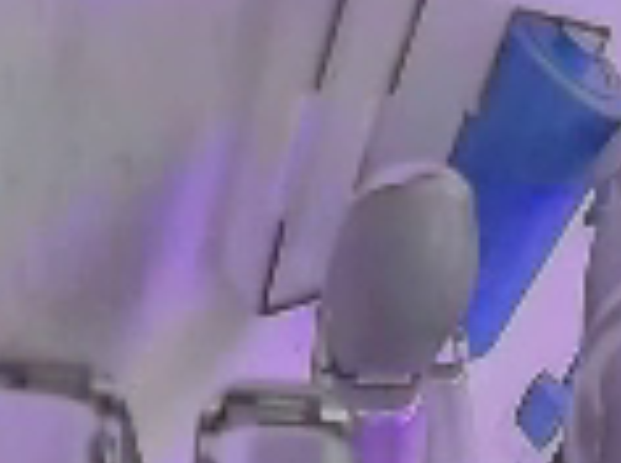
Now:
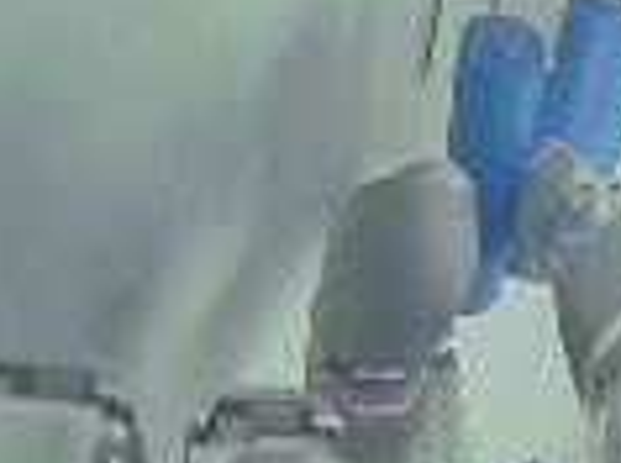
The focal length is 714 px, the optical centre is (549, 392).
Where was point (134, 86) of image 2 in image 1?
out of view
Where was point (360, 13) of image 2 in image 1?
out of view
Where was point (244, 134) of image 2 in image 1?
[93, 109]
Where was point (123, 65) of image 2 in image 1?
out of view
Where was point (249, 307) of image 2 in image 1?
[88, 320]
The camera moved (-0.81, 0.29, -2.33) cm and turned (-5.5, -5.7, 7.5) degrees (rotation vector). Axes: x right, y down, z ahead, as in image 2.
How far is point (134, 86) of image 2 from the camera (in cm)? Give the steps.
Same point in image 1: out of view, so can't triangulate
Depth ≈ 8.9 cm
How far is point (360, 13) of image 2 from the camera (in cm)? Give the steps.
Same point in image 1: out of view, so can't triangulate
Depth ≈ 12.0 cm
